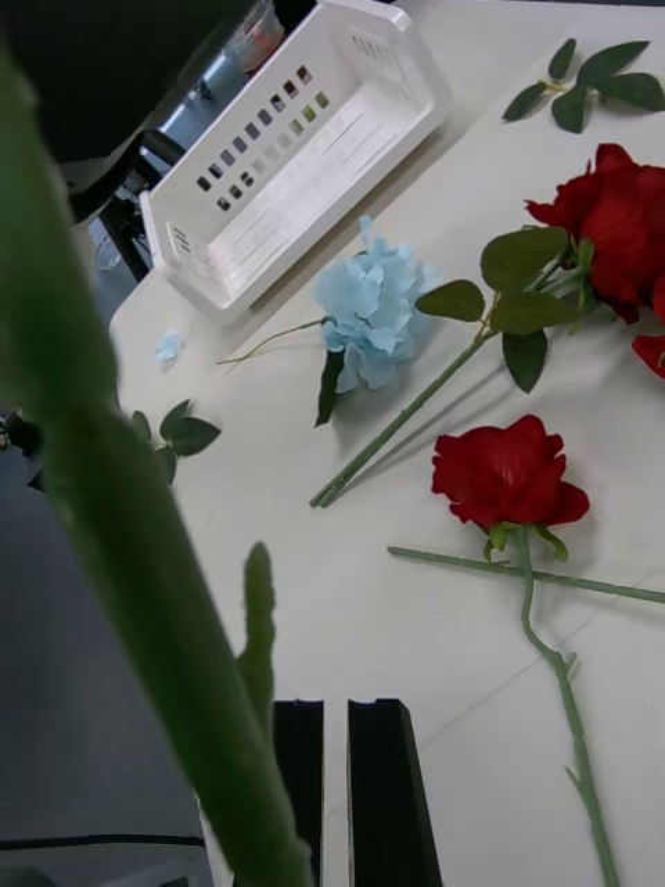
Question: If the photo is revealed on screen with a downward wipe, which of the green stem near (308, 325) or the red bloom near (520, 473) shows up first?
Answer: the green stem

Question: To help someone find the green stem near (308, 325), should I tell them to look right of the red bloom in the image?
Answer: no

Question: Pulled directly away from the camera, would the green stem near (308, 325) lead the way ahead of the red bloom?
Answer: yes

Question: Which way should the red rose near (624, 214) slide to get farther from the centre of the photo, left or right?
Answer: right

Question: Suppose I mirror this picture across its vertical axis. Would the red bloom then appear on the left or right?
Answer: left

Question: Which wording, farther from or closer to, turns 'the green stem near (308, 325) is ___ the lens than the red bloom' into a correct statement?
Answer: farther from

